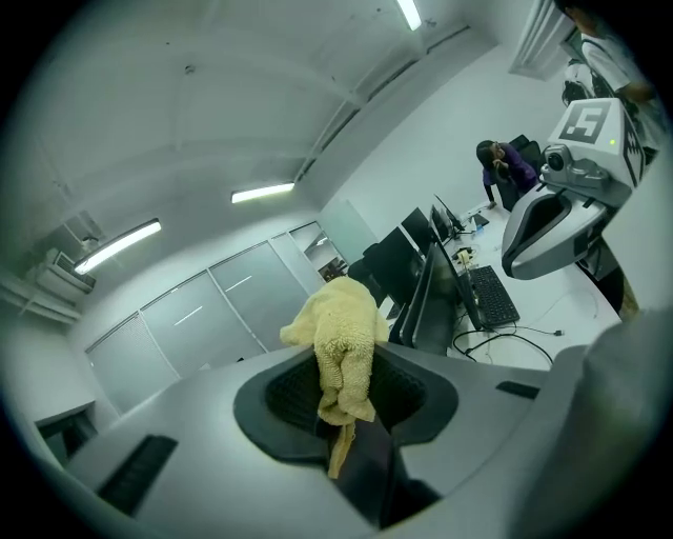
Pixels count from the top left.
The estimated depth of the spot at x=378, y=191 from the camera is 308 cm.
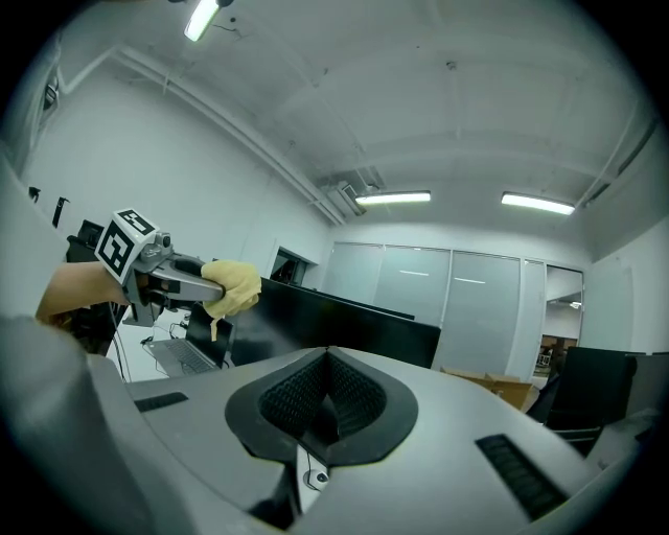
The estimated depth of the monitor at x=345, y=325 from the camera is 27 cm.
